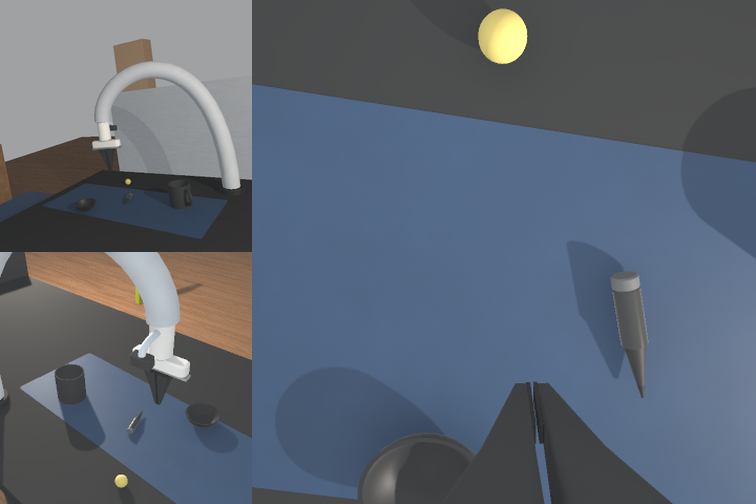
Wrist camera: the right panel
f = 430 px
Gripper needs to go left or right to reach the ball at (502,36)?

Left.

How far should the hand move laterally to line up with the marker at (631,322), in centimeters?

Right 6.8 cm.

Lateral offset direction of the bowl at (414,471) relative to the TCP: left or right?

Left.

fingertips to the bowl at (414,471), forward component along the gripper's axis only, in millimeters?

113 mm.

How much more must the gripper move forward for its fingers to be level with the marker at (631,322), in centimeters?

10.2 cm.

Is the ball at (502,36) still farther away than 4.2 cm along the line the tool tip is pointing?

Yes.

